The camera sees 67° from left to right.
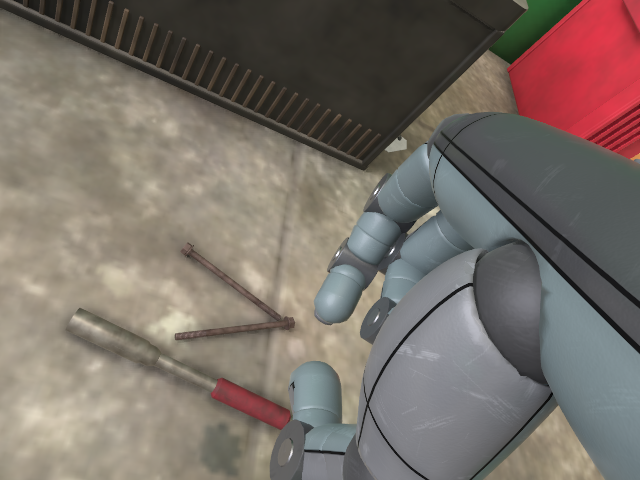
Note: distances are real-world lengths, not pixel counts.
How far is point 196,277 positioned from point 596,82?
0.586 meters

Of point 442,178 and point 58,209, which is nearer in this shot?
point 442,178

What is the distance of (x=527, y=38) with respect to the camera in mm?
787

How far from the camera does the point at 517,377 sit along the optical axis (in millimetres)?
83

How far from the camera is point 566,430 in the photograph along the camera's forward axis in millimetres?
474

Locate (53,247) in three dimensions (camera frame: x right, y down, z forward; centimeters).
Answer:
(-16.7, 0.5, 30.4)

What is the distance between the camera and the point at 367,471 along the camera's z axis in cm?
10.9

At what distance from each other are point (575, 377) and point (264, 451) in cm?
28.0

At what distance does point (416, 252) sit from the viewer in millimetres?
181

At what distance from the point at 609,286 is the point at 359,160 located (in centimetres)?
42.4

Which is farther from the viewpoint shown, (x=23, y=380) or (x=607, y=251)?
(x=23, y=380)

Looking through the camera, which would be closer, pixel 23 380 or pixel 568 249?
pixel 568 249

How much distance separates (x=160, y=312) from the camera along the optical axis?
320 millimetres

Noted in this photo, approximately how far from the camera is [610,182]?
0.081 metres

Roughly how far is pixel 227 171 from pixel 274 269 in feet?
0.303

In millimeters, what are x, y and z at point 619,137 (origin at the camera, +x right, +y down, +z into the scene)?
(386, -132, 625)

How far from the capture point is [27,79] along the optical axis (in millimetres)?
347

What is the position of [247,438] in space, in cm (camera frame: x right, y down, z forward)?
(-4.7, 12.7, 31.1)

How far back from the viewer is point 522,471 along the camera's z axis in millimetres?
420

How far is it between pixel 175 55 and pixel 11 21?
0.118 meters

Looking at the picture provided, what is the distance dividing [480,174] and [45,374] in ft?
0.869

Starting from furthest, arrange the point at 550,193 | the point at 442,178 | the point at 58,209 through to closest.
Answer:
the point at 58,209, the point at 442,178, the point at 550,193

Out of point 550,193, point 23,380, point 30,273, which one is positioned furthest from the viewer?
point 30,273
